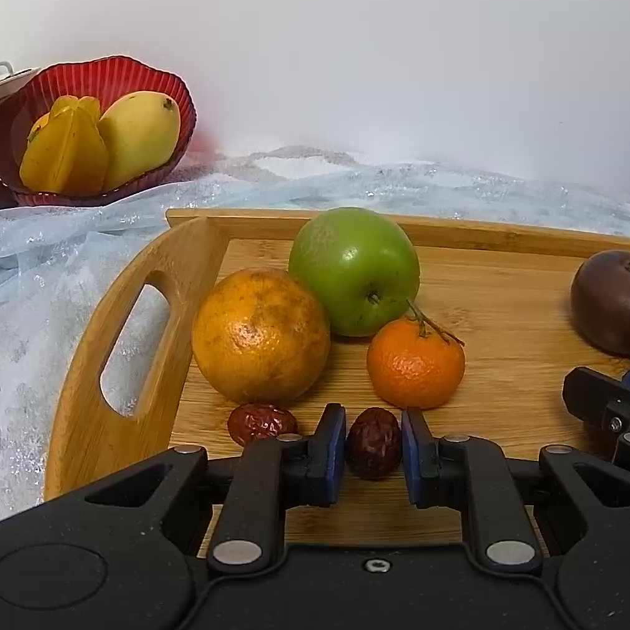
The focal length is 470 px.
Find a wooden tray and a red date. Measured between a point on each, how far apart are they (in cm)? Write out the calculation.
Wooden tray: at (85, 411), depth ≈ 13.6 cm
Red date: at (374, 454), depth ≈ 14.2 cm
Difference in the image plane ≈ 10.1 cm
Depth difference = 14.2 - 13.6 = 0.6 cm
Straight-line distance = √(difference in the image plane² + depth difference²) = √(10.1² + 0.6²) = 10.1 cm
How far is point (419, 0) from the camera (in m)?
0.475
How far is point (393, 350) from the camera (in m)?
0.182
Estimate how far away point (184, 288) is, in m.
0.224
